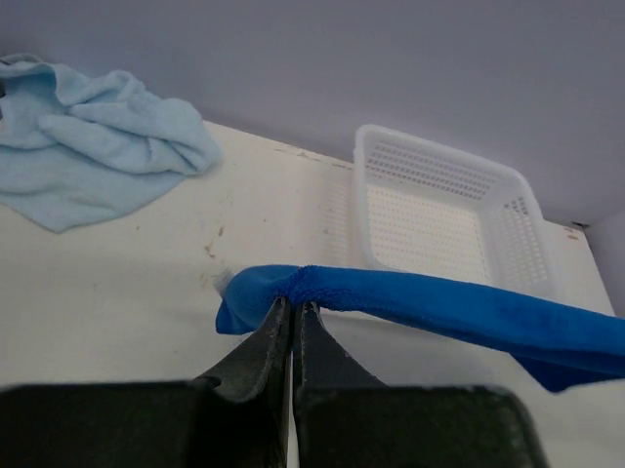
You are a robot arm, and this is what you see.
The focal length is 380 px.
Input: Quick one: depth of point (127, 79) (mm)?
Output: Approximately 547 millimetres
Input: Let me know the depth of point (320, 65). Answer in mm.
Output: Approximately 542 millimetres
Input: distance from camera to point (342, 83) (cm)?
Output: Approximately 56.5 centimetres
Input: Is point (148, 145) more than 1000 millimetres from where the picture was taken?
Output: No
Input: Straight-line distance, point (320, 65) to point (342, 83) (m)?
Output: Approximately 0.043 metres
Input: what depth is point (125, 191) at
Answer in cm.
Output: Approximately 50.0 centimetres
